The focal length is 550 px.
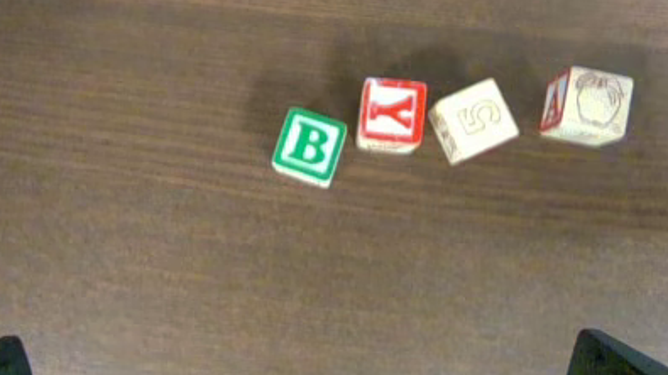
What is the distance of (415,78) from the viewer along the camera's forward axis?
0.30 meters

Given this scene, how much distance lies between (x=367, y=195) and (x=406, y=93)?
0.194 feet

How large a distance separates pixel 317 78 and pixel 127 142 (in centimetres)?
11.0

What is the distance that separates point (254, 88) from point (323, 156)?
0.07 metres

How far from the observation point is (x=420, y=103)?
26.9 cm

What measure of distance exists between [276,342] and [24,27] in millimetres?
227

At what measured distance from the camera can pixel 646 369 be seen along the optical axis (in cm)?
8.2

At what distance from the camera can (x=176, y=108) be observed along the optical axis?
0.979 feet

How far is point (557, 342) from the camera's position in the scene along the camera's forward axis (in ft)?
0.95

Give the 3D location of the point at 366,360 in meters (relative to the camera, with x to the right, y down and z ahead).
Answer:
(0.016, 0.089, 0.288)

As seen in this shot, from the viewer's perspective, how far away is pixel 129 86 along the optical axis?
0.981ft

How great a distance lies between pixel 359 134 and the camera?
0.27 meters

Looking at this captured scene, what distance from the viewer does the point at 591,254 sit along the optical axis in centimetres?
29.5

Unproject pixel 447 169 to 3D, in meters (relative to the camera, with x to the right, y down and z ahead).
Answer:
(0.060, -0.010, 0.297)

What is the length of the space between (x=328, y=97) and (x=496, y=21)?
10.2cm

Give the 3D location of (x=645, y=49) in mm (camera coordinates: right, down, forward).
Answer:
(169, -76, 305)

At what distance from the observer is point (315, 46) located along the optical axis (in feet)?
0.99
